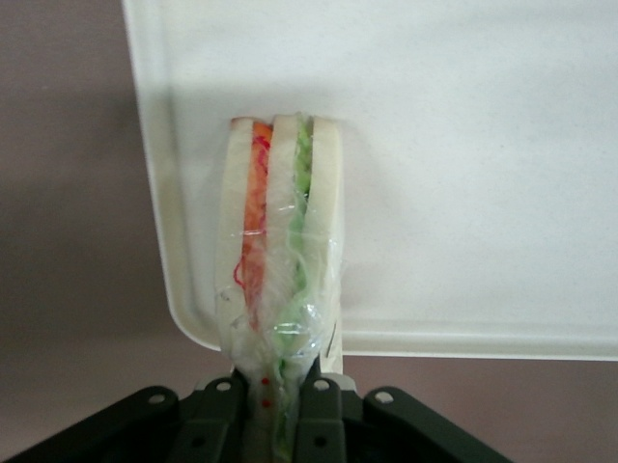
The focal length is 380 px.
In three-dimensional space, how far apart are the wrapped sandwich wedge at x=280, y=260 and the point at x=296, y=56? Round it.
10cm
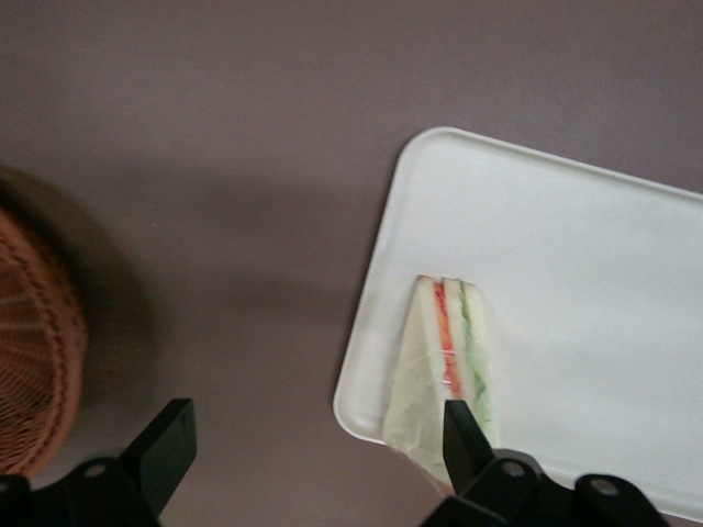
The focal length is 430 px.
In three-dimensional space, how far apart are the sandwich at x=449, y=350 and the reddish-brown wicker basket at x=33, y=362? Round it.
35cm
